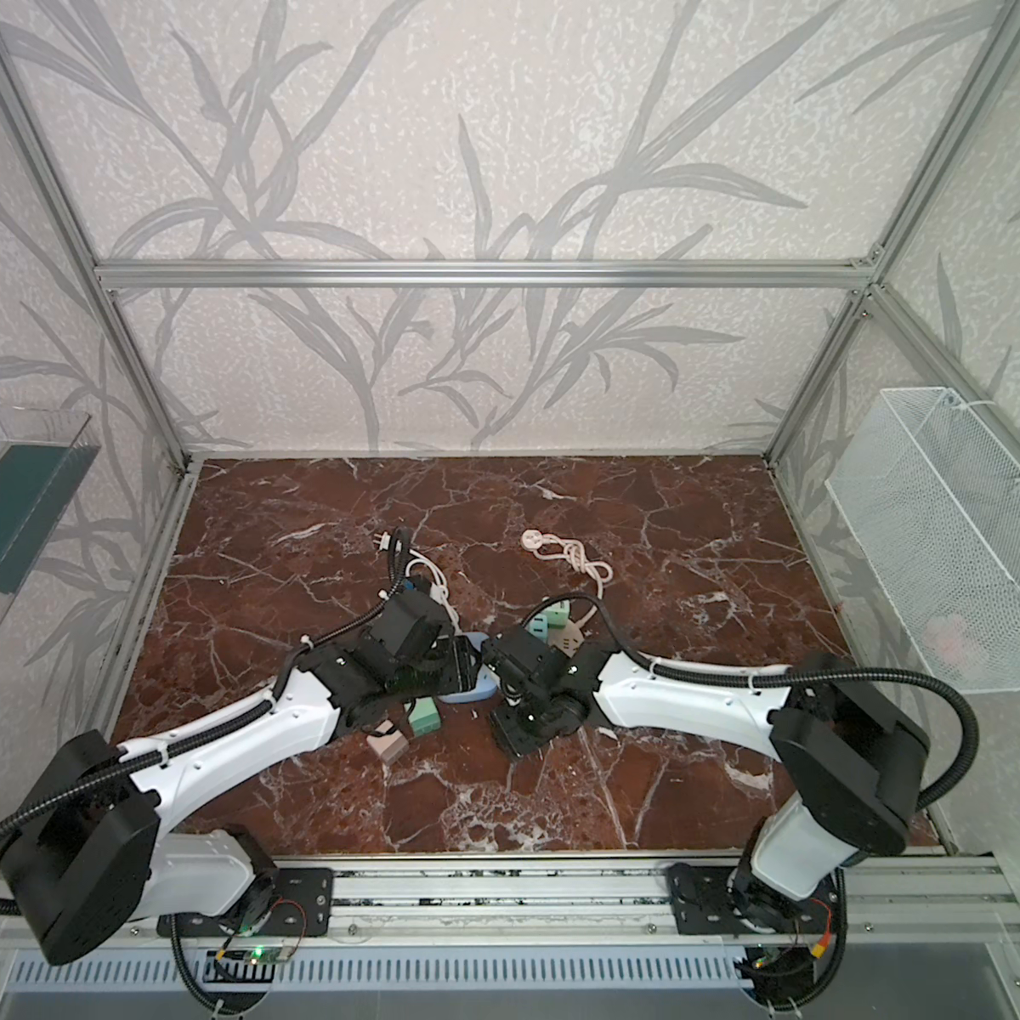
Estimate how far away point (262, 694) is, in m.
0.55
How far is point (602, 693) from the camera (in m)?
0.60
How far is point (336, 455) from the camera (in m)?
1.26
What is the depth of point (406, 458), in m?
1.25
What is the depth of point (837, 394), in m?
1.10
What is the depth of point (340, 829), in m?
0.81
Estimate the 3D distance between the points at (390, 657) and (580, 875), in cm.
40.9
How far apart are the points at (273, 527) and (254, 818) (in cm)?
49.1
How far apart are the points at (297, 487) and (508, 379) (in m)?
0.45
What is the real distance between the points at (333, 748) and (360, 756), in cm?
4.1
